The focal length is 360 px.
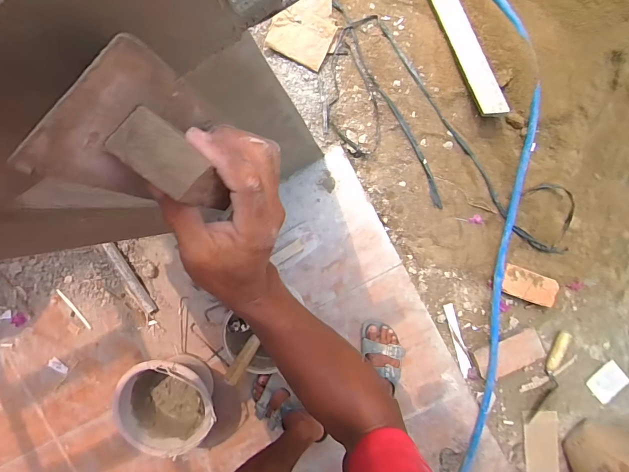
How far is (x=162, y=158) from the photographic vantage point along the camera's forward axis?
19.7 cm

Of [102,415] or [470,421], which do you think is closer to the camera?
[470,421]

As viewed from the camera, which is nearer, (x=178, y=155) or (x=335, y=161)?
(x=178, y=155)

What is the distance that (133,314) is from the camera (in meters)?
1.019

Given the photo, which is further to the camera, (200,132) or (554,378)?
(554,378)

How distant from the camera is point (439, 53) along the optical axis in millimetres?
895

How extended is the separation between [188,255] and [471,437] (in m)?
1.008

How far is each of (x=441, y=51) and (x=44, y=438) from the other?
153.8 cm

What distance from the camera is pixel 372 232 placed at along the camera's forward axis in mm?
955

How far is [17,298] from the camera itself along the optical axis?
3.391 ft

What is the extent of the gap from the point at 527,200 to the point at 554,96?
244mm

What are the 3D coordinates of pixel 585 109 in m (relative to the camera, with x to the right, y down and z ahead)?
(0.653, -0.305, 0.872)

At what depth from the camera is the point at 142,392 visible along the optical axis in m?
0.958

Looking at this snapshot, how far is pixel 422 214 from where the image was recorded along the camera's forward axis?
3.070 feet

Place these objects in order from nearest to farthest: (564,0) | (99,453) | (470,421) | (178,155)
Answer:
(178,155), (564,0), (470,421), (99,453)

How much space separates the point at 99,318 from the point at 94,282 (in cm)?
10.6

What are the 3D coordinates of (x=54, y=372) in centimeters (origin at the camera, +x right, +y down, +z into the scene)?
(-75.5, 39.7, 105.3)

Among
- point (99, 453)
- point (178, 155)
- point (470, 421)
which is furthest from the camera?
point (99, 453)

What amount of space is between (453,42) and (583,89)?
302 mm

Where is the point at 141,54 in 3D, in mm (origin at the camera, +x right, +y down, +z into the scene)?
(-78, -81, 163)

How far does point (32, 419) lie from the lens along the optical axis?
1061mm

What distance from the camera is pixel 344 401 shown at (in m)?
0.345

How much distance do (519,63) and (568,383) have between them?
0.837 m
